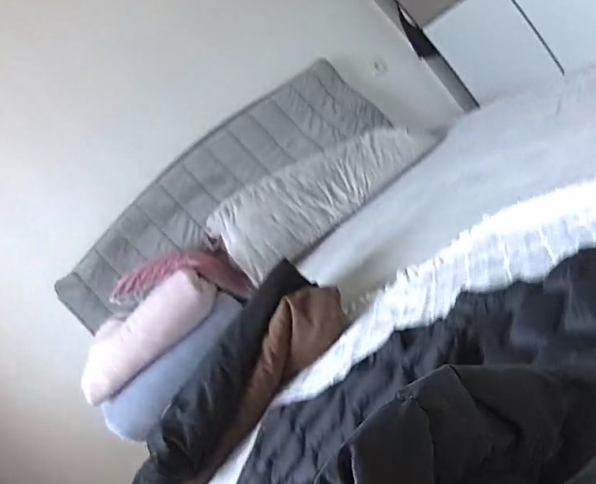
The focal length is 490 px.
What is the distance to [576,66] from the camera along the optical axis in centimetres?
212.4

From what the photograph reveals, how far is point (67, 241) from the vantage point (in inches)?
80.93

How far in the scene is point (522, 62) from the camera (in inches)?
93.82

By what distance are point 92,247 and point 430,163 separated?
1.469 meters

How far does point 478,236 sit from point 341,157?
1.110m

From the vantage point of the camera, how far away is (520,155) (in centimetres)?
106.6

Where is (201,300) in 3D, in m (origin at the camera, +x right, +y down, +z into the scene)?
(-0.320, 0.183, 1.581)

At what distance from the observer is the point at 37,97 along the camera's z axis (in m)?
2.088

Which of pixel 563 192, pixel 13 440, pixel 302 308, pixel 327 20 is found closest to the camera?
pixel 563 192

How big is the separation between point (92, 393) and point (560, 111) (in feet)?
5.459

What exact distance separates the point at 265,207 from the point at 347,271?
1.975ft

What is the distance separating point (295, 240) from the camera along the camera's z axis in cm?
174.7

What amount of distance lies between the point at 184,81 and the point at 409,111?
127.5cm

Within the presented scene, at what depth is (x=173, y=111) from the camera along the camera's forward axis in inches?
90.58

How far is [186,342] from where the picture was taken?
1599mm

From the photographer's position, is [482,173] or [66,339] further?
[66,339]

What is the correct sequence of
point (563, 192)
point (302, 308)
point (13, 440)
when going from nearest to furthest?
point (563, 192) → point (302, 308) → point (13, 440)

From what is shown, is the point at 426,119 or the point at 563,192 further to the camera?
the point at 426,119

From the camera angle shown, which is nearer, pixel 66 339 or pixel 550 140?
pixel 550 140

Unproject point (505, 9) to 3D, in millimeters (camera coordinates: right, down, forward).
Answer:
(1029, -1301, 2237)

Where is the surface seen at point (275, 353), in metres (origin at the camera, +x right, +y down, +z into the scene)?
(-0.045, 0.212, 0.924)

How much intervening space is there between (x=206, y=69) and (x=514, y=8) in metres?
1.609

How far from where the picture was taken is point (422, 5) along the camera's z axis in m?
2.639
